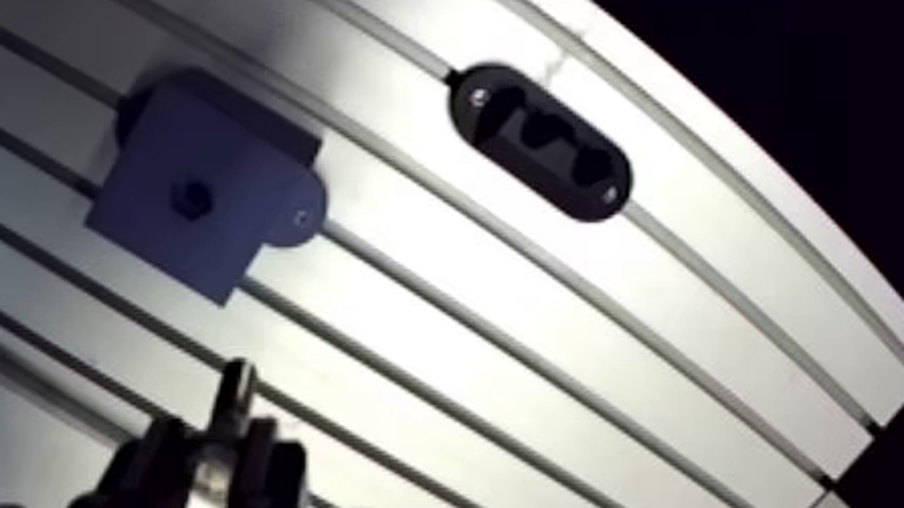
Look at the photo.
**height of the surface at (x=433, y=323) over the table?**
Its height is 0.0 inches.

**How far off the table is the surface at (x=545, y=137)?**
It's 1.1 inches up.

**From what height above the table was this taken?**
It's 15.2 inches up.

